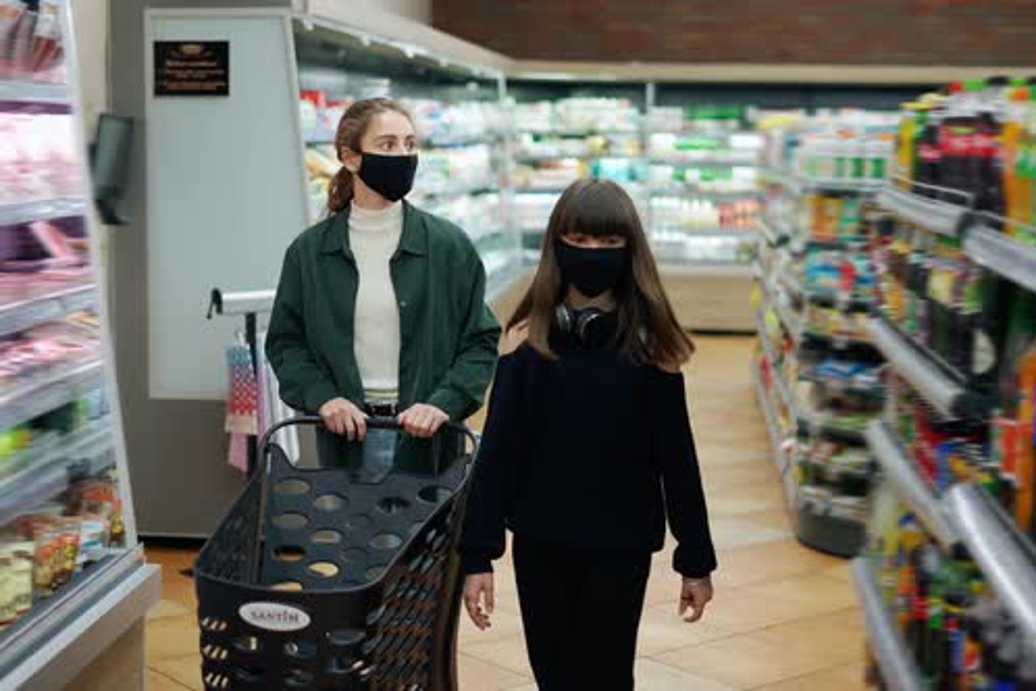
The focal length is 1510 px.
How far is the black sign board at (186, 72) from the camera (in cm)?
591.8
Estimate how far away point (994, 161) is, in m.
3.11
